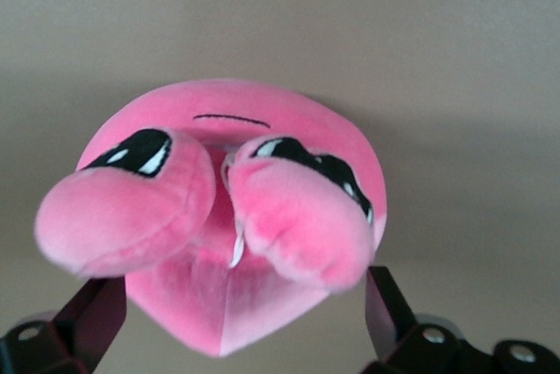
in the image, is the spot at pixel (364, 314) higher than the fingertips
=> No.
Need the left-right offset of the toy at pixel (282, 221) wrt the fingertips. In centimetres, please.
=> Right by 1.2 cm.
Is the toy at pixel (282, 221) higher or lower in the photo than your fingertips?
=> Higher.
